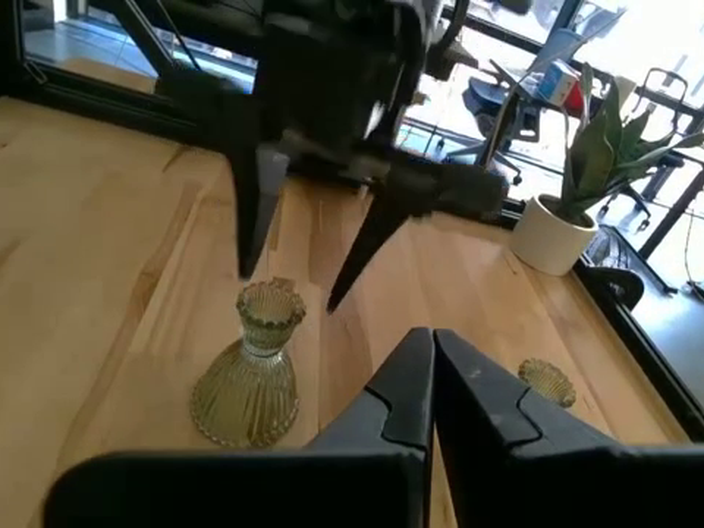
Question: Of the two, the point at (x=666, y=269) and the point at (x=160, y=217), which is closest to the camera? Answer in a sentence.
Answer: The point at (x=160, y=217) sits closer.

Question: Of the two, the point at (x=75, y=401) and the point at (x=550, y=313), which is closest to the camera? Answer in a sentence.
Answer: The point at (x=75, y=401) sits closer.

Question: Of the two, the point at (x=257, y=321) and the point at (x=402, y=253), which is closest to the camera? Answer in a sentence.
Answer: The point at (x=257, y=321) sits closer.

Question: I'm checking: the point at (x=266, y=349) further than 13 cm from the camera? Answer yes or no.
Answer: Yes

Question: Measure the straight-line distance from the point at (x=266, y=349) to the point at (x=160, y=217). Report lengths in cm. Tell me briefly.
Answer: About 23.0 cm apart.

Question: Could you work out the distance between the point at (x=666, y=269) and the point at (x=257, y=321), in cm? Tell me briefly.
Answer: ~351.8 cm

